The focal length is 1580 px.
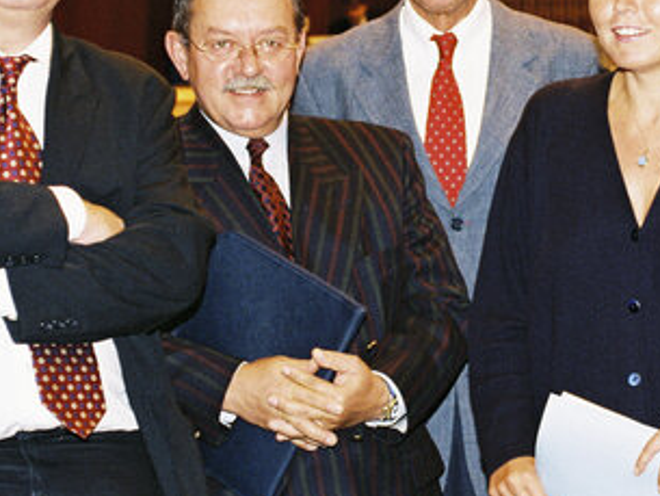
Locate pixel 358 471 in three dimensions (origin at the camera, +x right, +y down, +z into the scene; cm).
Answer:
(5, 36, 256)

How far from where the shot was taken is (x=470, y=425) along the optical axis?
292 cm

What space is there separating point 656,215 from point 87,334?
0.83 meters

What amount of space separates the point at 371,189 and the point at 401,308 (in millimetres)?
211

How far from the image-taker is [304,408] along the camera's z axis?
244 centimetres

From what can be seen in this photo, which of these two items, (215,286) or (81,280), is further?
(215,286)

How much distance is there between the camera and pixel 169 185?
237 centimetres

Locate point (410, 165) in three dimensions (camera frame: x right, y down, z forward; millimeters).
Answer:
(141, -145, 2775)

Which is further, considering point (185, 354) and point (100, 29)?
point (100, 29)

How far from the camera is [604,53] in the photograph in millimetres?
2412

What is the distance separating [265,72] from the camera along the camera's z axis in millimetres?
2626

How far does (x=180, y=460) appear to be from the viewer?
2.31 m

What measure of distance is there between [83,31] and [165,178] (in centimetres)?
794

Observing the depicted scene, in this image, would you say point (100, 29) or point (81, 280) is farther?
point (100, 29)

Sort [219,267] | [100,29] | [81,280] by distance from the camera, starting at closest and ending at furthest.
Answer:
1. [81,280]
2. [219,267]
3. [100,29]

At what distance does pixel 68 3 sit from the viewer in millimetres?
9885

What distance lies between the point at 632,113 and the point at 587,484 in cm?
58

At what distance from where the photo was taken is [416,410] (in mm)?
2591

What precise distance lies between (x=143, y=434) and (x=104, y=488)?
0.34 feet

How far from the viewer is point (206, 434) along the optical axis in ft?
8.26

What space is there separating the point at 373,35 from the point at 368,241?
27.4 inches

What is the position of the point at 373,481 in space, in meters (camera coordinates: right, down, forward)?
(0.07, 0.38, 2.57)

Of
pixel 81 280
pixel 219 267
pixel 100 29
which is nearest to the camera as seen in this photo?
pixel 81 280
